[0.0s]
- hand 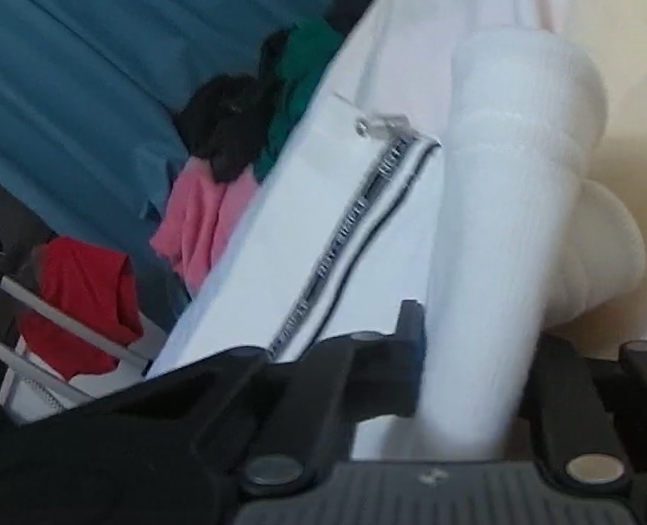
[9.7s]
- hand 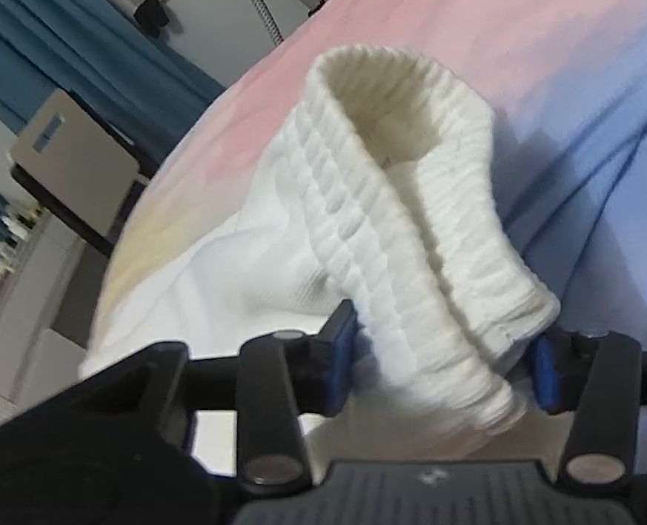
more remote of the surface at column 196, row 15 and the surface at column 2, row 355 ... the surface at column 196, row 15
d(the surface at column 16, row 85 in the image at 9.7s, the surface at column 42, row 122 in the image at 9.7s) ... 0.88 m
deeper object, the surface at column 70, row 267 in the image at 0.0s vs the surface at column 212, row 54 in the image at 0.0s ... the surface at column 212, row 54 in the image at 0.0s
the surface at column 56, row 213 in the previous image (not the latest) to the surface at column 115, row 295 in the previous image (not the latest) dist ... 0.36 m
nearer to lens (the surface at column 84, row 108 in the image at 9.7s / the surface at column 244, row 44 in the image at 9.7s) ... the surface at column 84, row 108 in the image at 9.7s
